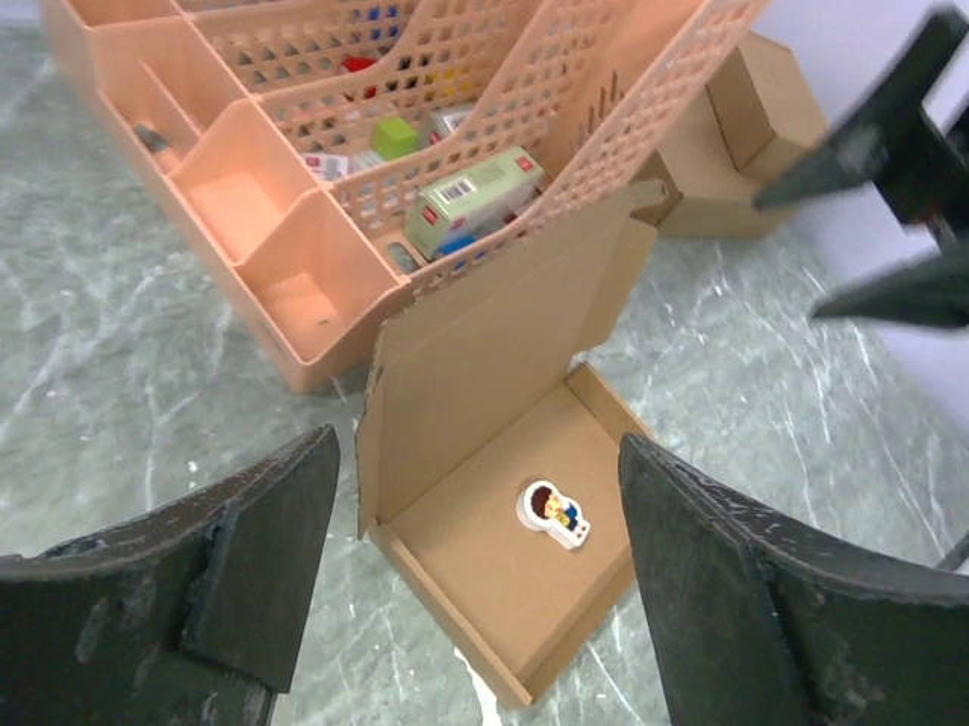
Operator: Which way should the camera turn, left or right, for the paper box @ (707, 203) to still be visible after whatever is at the centre of the current view has left the frame?
Robot: right
Operator: On which side should I place a label so it sits over the paper box @ (707, 203), right or left?
Robot: right
